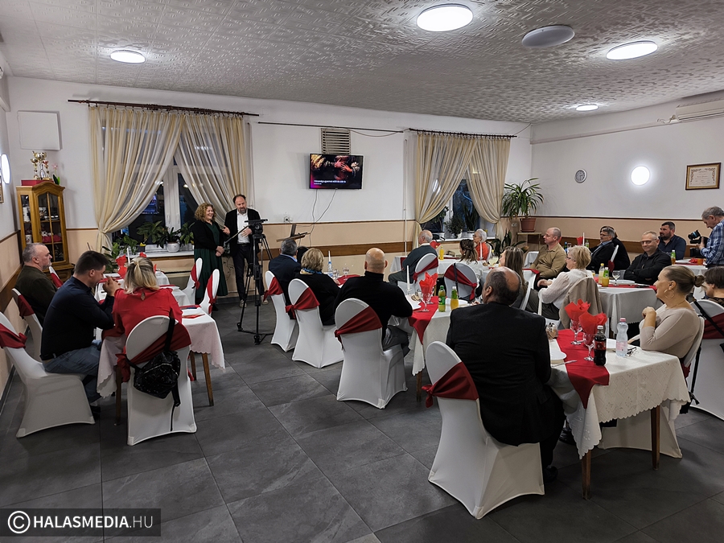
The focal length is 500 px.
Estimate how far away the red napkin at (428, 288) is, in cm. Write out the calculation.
Edges: (436, 272), (425, 300)
Physical size: about 24.6 cm
Size in the image = sqrt((436 - 425)^2 + (300 - 272)^2) = 30 px
Distance = focal length * physical size / size in the image = 500 * 24.6 / 30 = 410.0 cm
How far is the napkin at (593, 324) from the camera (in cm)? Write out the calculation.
Edges: (578, 320), (607, 320)
Physical size: about 16.6 cm
Size in the image = 607 - 578 = 29 px
Distance = focal length * physical size / size in the image = 500 * 16.6 / 29 = 286.2 cm
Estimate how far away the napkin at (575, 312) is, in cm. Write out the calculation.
Edges: (587, 301), (571, 320)
Physical size: about 15.2 cm
Size in the image = sqrt((587 - 571)^2 + (320 - 301)^2) = 25 px
Distance = focal length * physical size / size in the image = 500 * 15.2 / 25 = 304.0 cm
